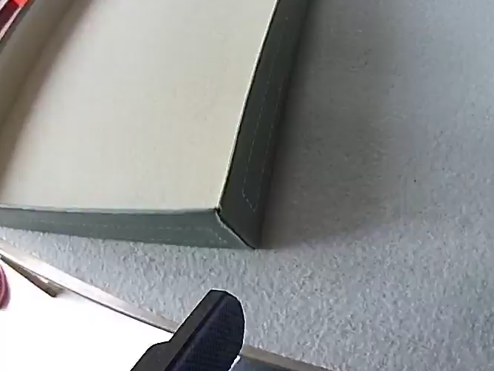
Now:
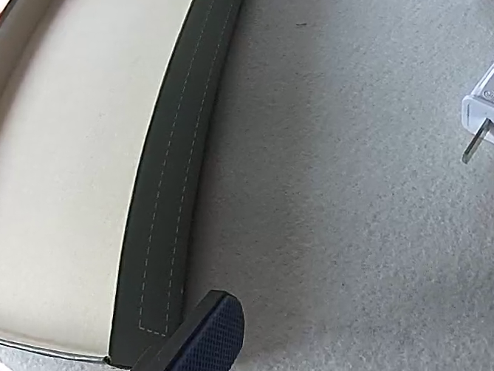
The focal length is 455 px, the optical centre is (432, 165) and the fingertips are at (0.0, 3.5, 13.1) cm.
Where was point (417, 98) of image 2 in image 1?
[473, 52]
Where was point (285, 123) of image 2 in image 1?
[364, 59]
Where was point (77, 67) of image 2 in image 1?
[153, 2]
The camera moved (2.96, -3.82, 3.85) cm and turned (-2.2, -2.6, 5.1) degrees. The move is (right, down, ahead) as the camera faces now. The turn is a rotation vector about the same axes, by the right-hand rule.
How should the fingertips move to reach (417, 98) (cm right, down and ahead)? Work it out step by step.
Same point in image 1: (473, 52)
Lens distortion: small
Without the rotation = (473, 52) rotated by (2.2, 2.6, -5.1) degrees = (483, 29)
Parallax in y = 29 − 98 = -69 px
Pixels from centre = 29 − 165 = -136 px
Depth = (focal length × move down − pixels from centre × move ahead) / parallax = (455 × (-3.82) − (-136) × 3.85) / (-69) = (-1738.1 − (-523.6)) / (-69) = -1214.5 / (-69) = 17.6 cm
Right of the camera = (x − centre x) × depth / focal length = (417 − 432) × 17.6 / 455 = -0.6 cm
Down from the camera = (y − centre y) × depth / focal length = (98 − 165) × 17.6 / 455 = -2.6 cm
Offset = (right, down, depth) − fingertips = (-0.6, -2.6, 17.6) − (0.0, 3.5, 13.1) = (-0.6, -6.1, 4.5) cm
Between the fingers? no
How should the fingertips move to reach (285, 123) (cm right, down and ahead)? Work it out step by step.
Same point in image 1: (364, 59)
Lens distortion: small
Without the rotation = (364, 59) rotated by (2.2, 2.6, -5.1) degrees = (374, 47)
Parallax in x = 374 − 285 = 89 px
Pixels from centre = 374 − 432 = -58 px
Depth = (focal length × move right − pixels from centre × move ahead) / parallax = (455 × 2.96 − (-58) × 3.85) / 89 = (1346.8 − (-223.3)) / 89 = 1570.1 / 89 = 17.6 cm
Right of the camera ≈ -5.9 cm
Down from the camera ≈ -1.7 cm
Offset = (right, down, depth) − fingertips = (-5.9, -1.7, 17.6) − (0.0, 3.5, 13.1) = (-5.9, -5.2, 4.5) cm
Between the fingers? no
